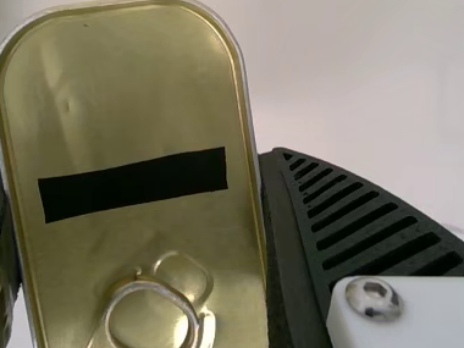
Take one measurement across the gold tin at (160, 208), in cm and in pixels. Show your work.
True span ≈ 5.4 cm
Opposite edges: (16, 230), (258, 194)
Span in the image = sqrt((258 - 16)^2 + (230 - 194)^2) = 245 px
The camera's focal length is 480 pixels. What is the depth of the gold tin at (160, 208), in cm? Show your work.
Depth = focal length * true span / span in the image = 480 * 5.4 / 245 = 10.6 cm
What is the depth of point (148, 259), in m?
0.106
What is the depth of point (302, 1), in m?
0.339
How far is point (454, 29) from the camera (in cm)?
36.0
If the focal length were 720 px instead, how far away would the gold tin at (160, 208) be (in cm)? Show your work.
Depth = focal length * true span / span in the image = 720 * 5.4 / 245 = 15.9 cm
